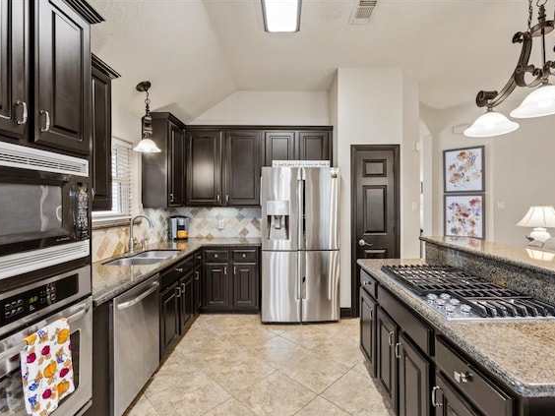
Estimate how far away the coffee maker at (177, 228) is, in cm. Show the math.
Opposite edges: (179, 214), (179, 239)
Actual span ≈ 34.2 cm
Apparent span = 239 - 214 = 25 px
Focal length ≈ 290 px
Distance from the camera = focal length * actual span / apparent span = 290 * 34.2 / 25 = 396.7 cm
